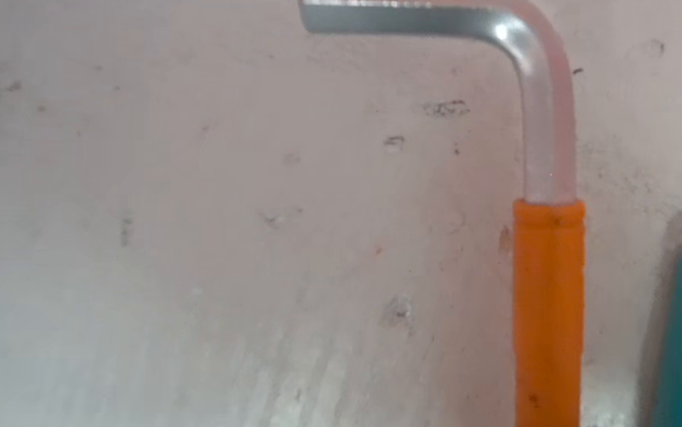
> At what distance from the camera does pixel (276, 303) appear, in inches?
4.9 in.
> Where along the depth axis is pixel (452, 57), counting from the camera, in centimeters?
10.8 cm.
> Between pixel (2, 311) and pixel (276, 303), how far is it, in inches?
2.0 in.
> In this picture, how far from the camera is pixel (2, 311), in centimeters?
13.6 cm.
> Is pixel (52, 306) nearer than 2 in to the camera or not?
No.
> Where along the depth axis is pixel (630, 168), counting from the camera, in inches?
4.0 in.
